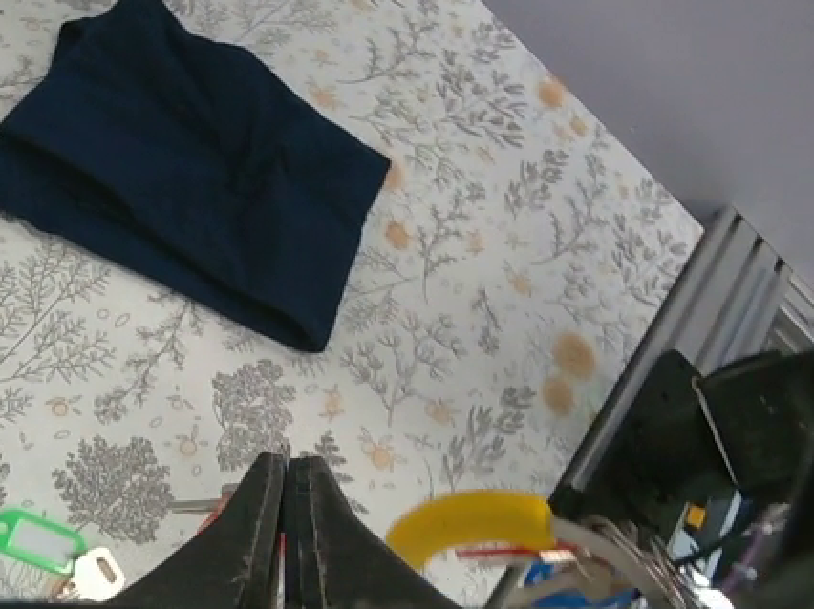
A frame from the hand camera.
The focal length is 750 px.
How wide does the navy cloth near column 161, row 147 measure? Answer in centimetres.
Around 21.2cm across.
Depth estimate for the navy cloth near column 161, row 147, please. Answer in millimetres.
Maybe 441mm.
